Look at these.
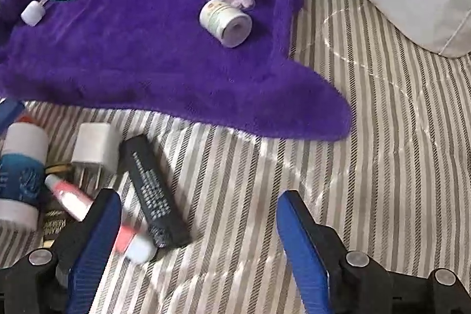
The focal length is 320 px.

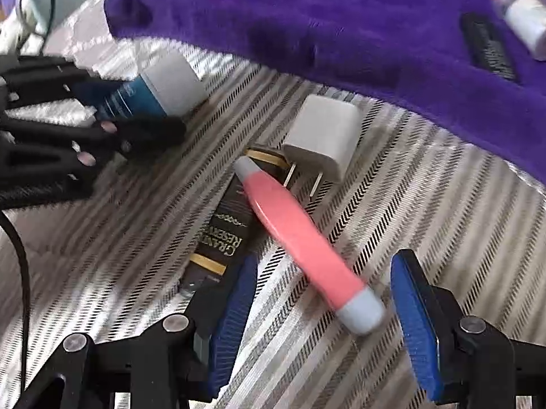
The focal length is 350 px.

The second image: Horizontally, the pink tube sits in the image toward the right.
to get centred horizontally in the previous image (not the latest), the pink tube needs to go right.
